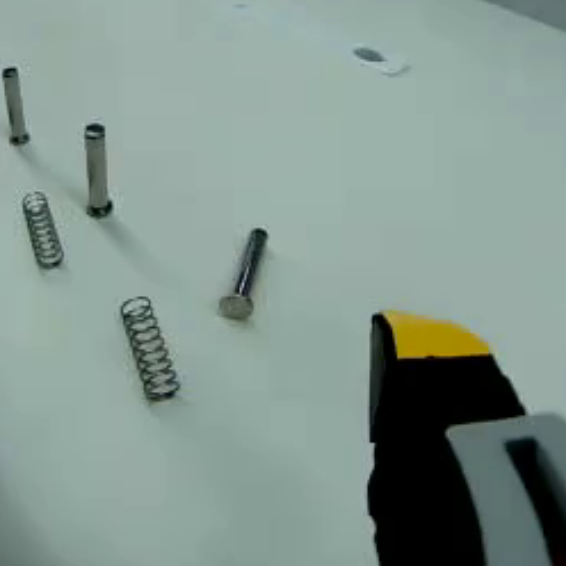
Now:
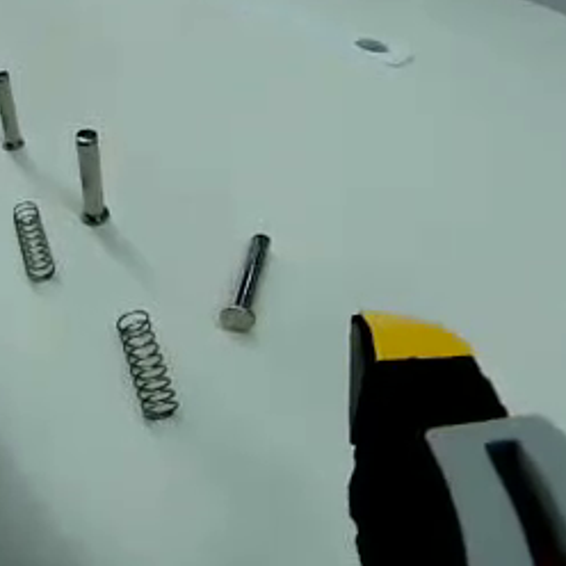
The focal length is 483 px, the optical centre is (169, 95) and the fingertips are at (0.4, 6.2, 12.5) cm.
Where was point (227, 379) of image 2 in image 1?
[227, 365]
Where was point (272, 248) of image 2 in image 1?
[268, 243]
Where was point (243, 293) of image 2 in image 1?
[241, 283]
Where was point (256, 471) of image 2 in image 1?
[255, 454]
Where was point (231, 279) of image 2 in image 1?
[230, 270]
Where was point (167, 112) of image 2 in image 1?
[169, 112]
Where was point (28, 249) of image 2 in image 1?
[37, 238]
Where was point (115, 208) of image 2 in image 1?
[117, 203]
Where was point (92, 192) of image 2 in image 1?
[97, 186]
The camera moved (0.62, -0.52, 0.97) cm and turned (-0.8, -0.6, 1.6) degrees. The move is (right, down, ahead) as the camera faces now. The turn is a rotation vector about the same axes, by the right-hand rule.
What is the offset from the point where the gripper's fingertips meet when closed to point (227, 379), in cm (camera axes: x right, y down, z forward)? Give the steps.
Same point in image 1: (227, 365)
Lens distortion: too large to triangulate
Estimated depth ~ 18.2 cm
Right of the camera ~ 2.5 cm
Down from the camera ~ 12.3 cm
Offset = (right, down, depth) - fingertips = (2.5, 12.3, 18.2) - (0.4, 6.2, 12.5) = (2.1, 6.1, 5.7) cm
Is that point where the fingertips would close? no
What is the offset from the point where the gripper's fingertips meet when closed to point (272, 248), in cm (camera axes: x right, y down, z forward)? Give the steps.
Same point in image 1: (268, 243)
Lens distortion: too large to triangulate
Estimated depth ~ 25.4 cm
Right of the camera ~ 5.7 cm
Down from the camera ~ 8.5 cm
Offset = (right, down, depth) - fingertips = (5.7, 8.5, 25.4) - (0.4, 6.2, 12.5) = (5.3, 2.3, 12.9) cm
Is that point where the fingertips would close? no
